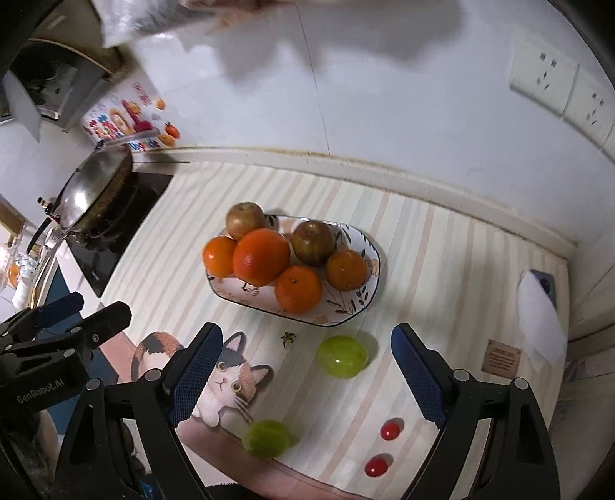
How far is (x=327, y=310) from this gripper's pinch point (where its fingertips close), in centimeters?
19.5

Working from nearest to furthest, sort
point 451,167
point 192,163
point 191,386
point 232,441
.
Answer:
1. point 191,386
2. point 232,441
3. point 451,167
4. point 192,163

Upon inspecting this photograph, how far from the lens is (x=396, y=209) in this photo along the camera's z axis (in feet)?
1.257

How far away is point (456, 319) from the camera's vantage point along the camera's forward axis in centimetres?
28.5

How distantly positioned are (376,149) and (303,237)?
0.198 metres

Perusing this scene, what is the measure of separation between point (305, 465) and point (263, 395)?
0.120 metres

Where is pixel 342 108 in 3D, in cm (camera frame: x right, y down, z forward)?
(5.5, -23.2, 30.4)

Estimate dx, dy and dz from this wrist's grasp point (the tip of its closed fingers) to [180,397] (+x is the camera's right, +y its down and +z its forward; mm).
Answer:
(-45, 11, -65)

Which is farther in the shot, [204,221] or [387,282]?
[204,221]

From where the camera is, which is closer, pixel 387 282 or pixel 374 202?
pixel 387 282

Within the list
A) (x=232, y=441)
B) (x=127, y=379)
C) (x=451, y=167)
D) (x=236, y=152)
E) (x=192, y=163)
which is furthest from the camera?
(x=192, y=163)

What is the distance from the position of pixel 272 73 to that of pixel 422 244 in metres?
0.362

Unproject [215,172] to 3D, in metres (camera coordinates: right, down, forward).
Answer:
(-0.223, -0.220, 0.529)

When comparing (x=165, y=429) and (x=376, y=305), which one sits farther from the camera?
(x=376, y=305)

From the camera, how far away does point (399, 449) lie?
0.221 metres

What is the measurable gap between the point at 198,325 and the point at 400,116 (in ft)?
1.481

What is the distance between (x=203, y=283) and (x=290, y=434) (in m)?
0.286

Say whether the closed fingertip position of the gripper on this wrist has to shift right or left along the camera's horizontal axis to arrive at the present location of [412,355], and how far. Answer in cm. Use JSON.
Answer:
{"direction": "right", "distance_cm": 4.3}

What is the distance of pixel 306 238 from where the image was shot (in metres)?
0.314

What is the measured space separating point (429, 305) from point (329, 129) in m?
0.319

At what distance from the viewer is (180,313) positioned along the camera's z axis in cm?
37.5

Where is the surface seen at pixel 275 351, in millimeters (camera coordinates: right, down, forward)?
(-43, 128, 318)

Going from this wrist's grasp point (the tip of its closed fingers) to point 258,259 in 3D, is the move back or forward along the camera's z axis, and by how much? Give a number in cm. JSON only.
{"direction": "forward", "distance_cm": 17.8}

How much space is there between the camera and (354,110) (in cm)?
29.9

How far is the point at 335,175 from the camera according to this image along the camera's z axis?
1.418 ft

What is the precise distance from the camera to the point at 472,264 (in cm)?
31.3

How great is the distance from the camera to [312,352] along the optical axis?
0.309 m
